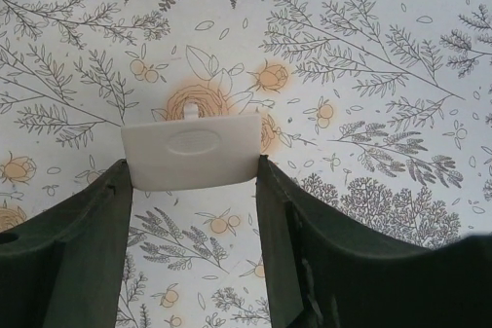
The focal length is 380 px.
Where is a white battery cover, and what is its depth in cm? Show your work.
Location: (194, 149)
Endpoints: (125, 152), (260, 141)
Span in pixels = sqrt((260 - 125)^2 + (152 - 141)^2) = 135 px
Physical span: about 5.1 cm
Distance from the camera = focal length * physical span / span in pixels = 380 * 5.1 / 135 = 14.4 cm
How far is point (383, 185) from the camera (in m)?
0.273
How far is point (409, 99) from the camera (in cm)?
26.6
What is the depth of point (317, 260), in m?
0.069
